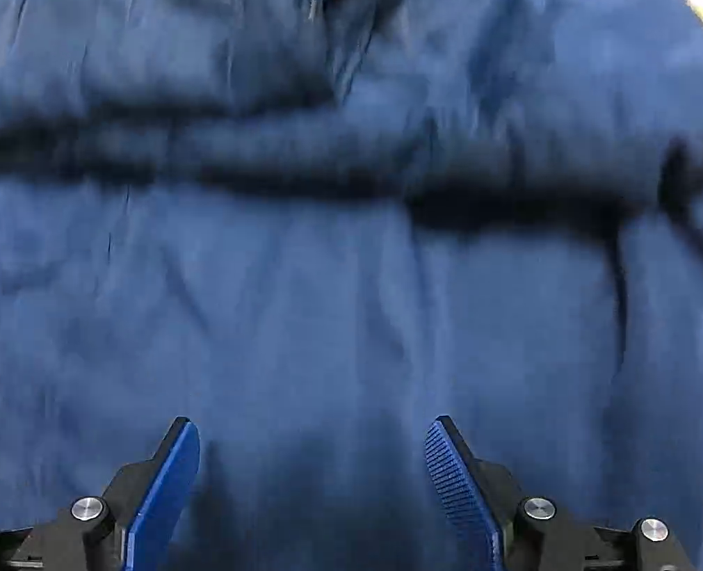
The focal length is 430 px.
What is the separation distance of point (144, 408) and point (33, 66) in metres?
0.163

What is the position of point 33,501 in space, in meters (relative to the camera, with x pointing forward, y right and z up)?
(0.120, -0.127, -0.086)

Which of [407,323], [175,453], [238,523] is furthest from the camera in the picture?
[407,323]

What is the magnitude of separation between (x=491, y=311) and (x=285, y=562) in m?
0.115

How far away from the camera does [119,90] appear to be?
0.481 feet

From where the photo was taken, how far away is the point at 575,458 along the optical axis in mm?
135

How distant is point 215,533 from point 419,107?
16.4 cm

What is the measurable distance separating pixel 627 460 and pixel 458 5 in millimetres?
195

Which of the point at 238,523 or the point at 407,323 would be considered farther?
the point at 407,323

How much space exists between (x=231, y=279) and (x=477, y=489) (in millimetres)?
114

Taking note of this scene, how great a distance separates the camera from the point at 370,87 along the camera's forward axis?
14.9 cm

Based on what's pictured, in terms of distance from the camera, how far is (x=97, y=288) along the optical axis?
0.157m

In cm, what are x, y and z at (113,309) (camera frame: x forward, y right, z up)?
(15.3, -9.5, -0.9)

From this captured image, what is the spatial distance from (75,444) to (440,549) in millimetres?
140

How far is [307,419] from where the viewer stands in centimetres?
13.7

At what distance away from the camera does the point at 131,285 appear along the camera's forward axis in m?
0.157

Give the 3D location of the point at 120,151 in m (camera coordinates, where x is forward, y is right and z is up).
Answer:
(0.161, -0.099, 0.060)

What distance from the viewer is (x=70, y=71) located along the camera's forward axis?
0.138m

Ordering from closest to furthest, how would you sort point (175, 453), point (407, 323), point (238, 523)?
point (175, 453)
point (238, 523)
point (407, 323)

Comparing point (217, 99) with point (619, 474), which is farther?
point (217, 99)

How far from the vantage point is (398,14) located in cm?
16.0

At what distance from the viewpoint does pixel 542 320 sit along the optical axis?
15.4cm
